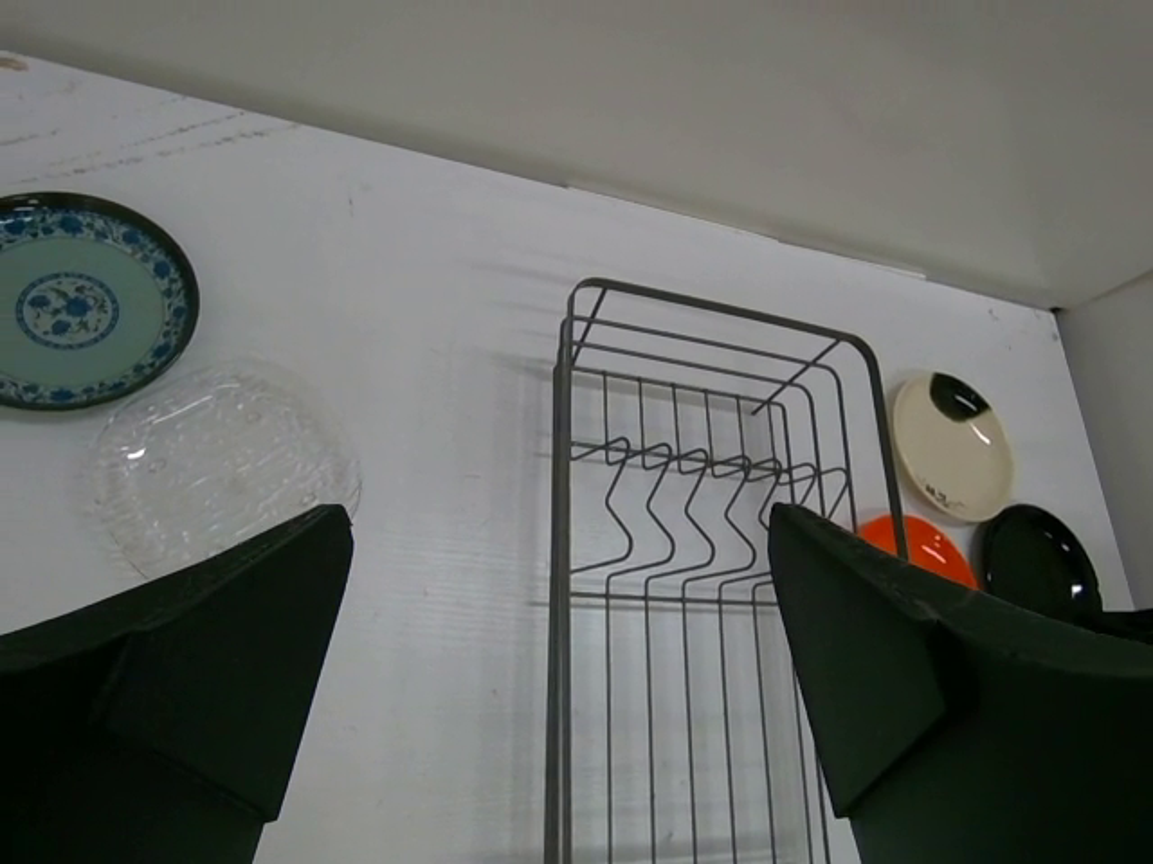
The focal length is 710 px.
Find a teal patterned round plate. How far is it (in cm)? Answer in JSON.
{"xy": [98, 287], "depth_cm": 44.7}
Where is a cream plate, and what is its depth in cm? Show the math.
Position in the image: (950, 440)
Edge pixels: (919, 378), (988, 516)
Size in pixels = sqrt((988 - 919)**2 + (516 - 378)**2) = 154 px
Real size ~ 14.9 cm
Distance from the camera = focal length * real size / size in pixels = 710 * 14.9 / 154 = 68.7 cm
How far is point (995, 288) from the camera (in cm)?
79.8
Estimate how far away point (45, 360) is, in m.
0.423
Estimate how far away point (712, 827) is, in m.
0.484
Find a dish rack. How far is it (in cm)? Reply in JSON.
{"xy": [703, 413], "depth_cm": 59.7}
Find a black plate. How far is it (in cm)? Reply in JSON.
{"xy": [1034, 566], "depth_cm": 68.3}
